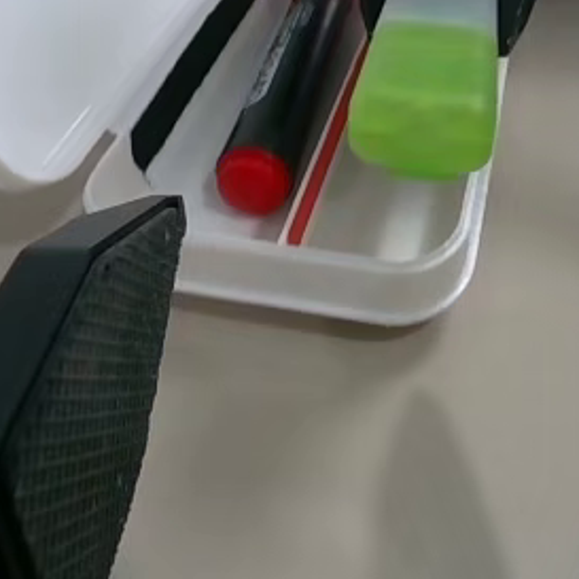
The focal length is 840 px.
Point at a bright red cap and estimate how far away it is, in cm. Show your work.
Pixel: (251, 177)
Endpoints: (218, 163), (286, 198)
Size in pixels = √((286 − 218)² + (198 − 163)²) = 76 px
Real size ≈ 1.8 cm
Distance = focal length × real size ÷ size in pixels = 840 × 1.8 ÷ 76 = 19.9 cm
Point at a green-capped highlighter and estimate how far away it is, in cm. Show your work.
Pixel: (425, 98)
Endpoints: (371, 51), (497, 60)
Size in pixels = √((497 − 371)² + (60 − 51)²) = 126 px
Real size ≈ 2.6 cm
Distance = focal length × real size ÷ size in pixels = 840 × 2.6 ÷ 126 = 17.3 cm
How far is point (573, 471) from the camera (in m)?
0.15
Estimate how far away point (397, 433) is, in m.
0.16
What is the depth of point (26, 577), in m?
0.06
